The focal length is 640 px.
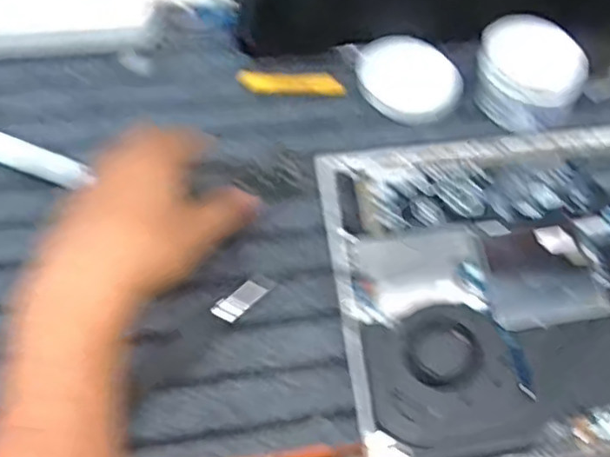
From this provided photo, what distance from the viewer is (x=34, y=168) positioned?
20.41 inches

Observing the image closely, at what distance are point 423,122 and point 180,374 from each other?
0.927 ft

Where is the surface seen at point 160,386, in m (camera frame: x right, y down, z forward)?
(-0.089, 0.100, 0.418)

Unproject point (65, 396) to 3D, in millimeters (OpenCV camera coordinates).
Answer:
(-111, 81, 324)

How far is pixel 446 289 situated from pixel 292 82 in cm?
24.5

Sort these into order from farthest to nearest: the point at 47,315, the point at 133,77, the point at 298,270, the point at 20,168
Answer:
1. the point at 133,77
2. the point at 20,168
3. the point at 298,270
4. the point at 47,315

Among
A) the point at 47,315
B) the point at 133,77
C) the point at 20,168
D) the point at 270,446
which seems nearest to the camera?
the point at 47,315

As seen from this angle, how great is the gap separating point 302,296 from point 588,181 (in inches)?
9.26

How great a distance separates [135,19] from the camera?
610 millimetres

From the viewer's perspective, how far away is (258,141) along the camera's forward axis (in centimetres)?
53.4

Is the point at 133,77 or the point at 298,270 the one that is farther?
the point at 133,77

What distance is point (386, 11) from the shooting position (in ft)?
1.855

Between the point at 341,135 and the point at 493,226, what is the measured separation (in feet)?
0.494

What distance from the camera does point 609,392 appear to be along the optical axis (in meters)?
0.374

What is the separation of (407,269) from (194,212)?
0.474ft

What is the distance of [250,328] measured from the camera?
0.440 metres

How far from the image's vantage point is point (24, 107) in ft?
1.859

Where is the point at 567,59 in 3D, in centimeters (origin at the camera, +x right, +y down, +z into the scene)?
(21.2, -13.7, 50.1)

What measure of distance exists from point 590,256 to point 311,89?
0.276 metres

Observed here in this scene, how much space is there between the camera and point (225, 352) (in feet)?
1.410

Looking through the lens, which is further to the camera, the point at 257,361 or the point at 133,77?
the point at 133,77

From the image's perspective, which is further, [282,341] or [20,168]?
[20,168]

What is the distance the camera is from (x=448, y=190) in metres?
0.473
